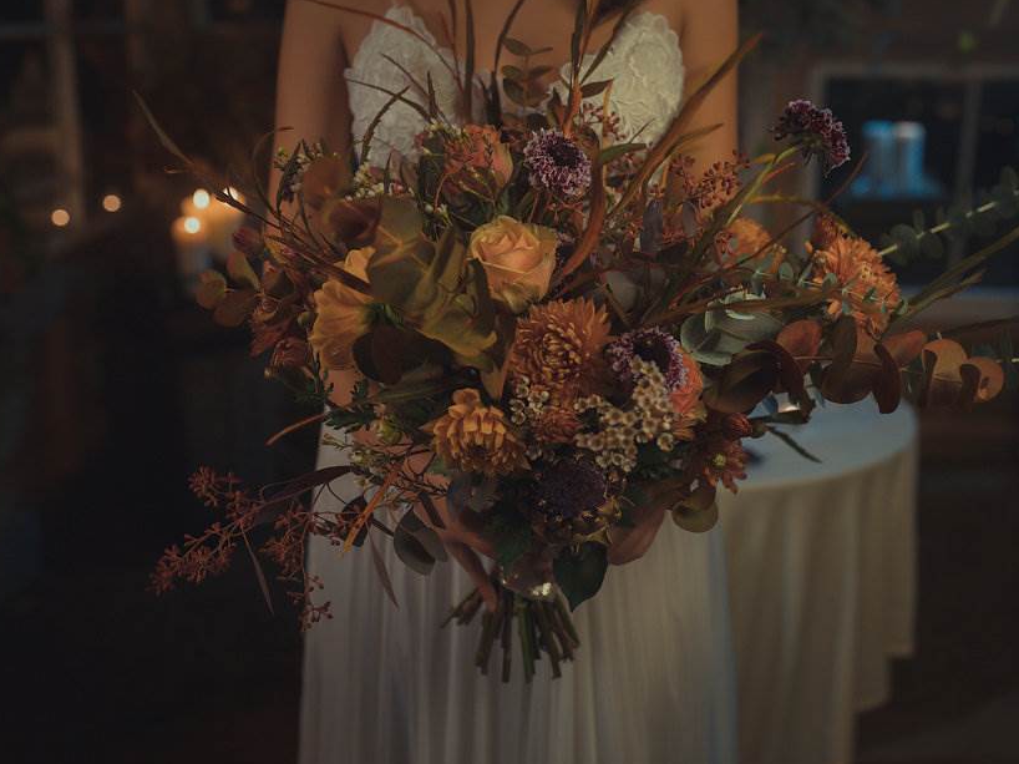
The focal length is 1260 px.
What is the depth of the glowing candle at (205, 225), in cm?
405.1
